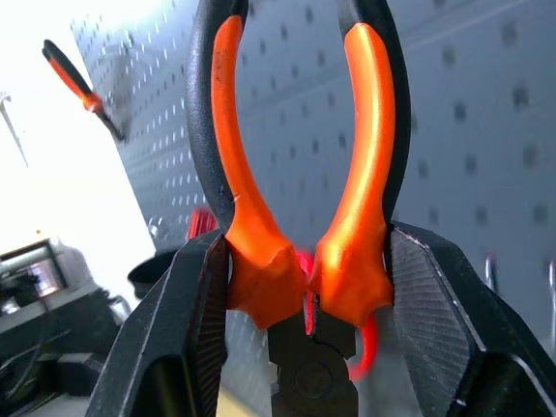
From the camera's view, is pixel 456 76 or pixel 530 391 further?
pixel 456 76

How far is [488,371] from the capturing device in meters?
0.060

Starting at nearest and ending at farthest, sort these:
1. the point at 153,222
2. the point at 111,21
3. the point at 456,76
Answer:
the point at 456,76, the point at 111,21, the point at 153,222

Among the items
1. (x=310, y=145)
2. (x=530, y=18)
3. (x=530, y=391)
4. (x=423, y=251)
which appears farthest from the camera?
(x=310, y=145)

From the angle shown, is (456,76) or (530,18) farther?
(456,76)

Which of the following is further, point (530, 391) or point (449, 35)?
point (449, 35)

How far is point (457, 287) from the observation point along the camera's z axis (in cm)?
6.8

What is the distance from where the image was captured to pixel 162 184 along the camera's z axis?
1.619 feet

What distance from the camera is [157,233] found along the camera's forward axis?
577mm

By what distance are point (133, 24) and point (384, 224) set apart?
0.395 m

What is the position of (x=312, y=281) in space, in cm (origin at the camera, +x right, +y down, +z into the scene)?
(0.8, 1.7, 9.2)

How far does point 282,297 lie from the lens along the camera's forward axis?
0.088 metres

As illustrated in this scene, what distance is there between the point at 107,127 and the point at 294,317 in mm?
545

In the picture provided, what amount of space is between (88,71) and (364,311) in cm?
61.3

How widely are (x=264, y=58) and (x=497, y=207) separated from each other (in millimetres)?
171

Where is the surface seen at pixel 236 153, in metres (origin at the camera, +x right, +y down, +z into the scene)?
(-0.010, -0.013, 0.089)

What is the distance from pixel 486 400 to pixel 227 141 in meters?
0.070

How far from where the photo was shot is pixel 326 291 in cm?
8.9

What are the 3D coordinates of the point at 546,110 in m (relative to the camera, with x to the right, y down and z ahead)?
(0.103, -0.038, 0.148)

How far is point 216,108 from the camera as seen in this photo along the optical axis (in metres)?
0.088

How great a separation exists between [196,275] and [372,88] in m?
0.059

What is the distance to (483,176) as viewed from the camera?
173 millimetres

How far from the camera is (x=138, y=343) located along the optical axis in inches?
2.45
